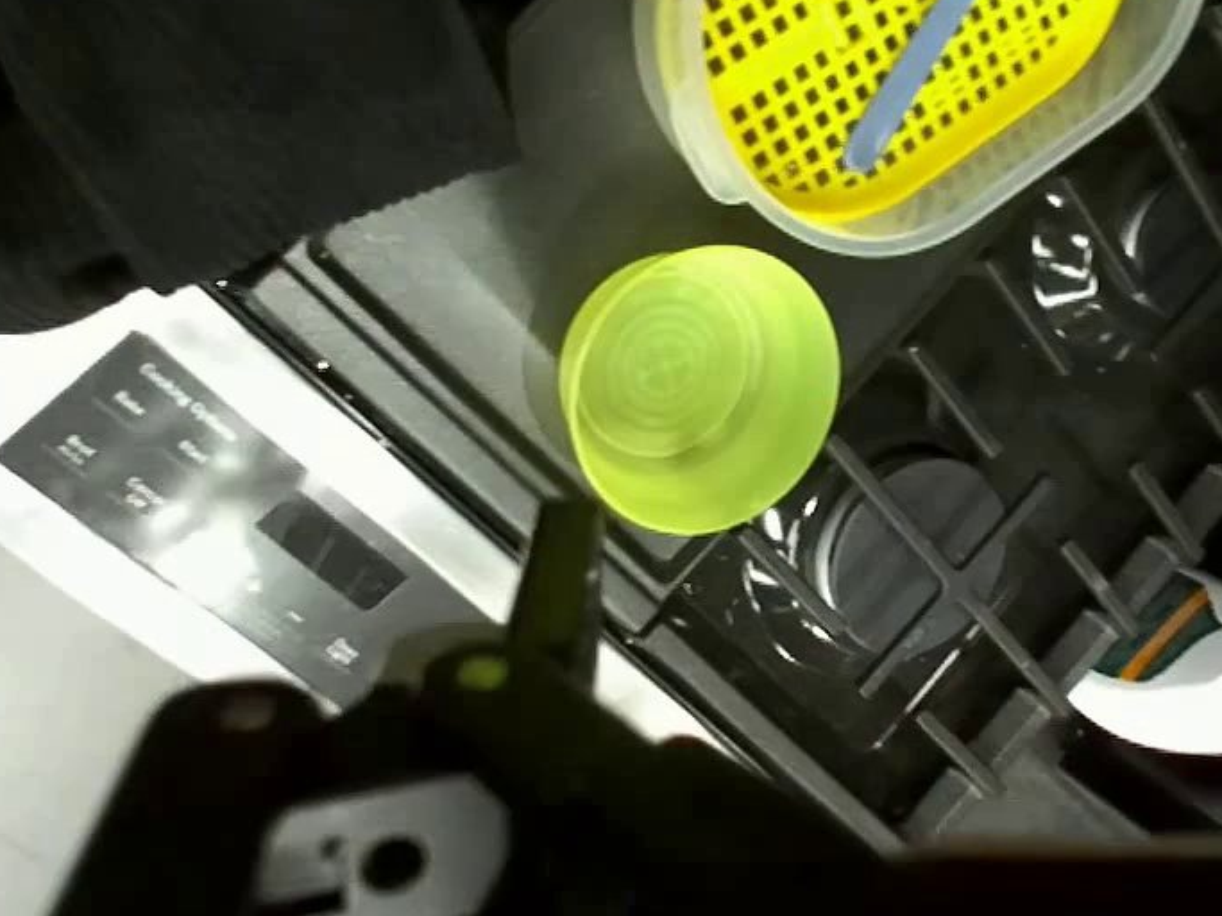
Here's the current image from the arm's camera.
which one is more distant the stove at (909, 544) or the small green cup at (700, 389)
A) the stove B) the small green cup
A
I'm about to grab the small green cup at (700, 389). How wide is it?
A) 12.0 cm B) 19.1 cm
A
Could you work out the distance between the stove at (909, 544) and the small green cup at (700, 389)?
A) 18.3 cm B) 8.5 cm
A
